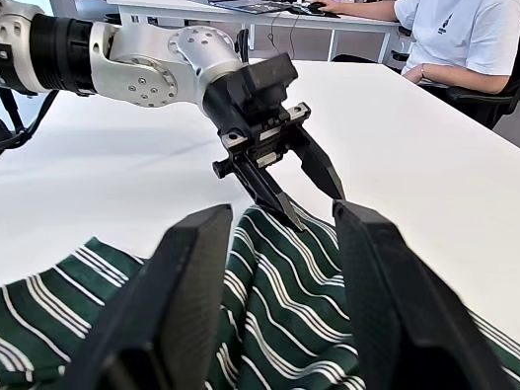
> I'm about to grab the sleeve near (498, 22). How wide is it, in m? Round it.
0.13 metres.
